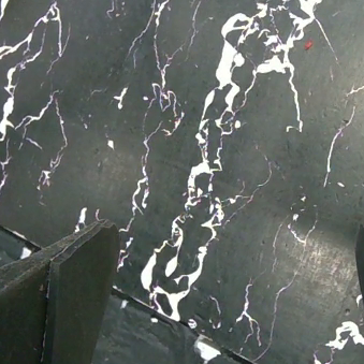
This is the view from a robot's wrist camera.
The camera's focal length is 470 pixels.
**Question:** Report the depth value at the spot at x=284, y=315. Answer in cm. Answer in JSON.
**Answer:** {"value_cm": 30.2}

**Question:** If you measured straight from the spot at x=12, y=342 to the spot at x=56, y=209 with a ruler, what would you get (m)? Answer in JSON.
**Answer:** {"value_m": 0.292}

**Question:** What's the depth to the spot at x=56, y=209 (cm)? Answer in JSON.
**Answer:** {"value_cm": 37.6}

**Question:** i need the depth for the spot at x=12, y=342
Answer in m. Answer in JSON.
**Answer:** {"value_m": 0.091}

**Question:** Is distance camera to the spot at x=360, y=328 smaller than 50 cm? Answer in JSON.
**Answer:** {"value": true}

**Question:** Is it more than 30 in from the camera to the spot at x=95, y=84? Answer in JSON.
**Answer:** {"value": false}

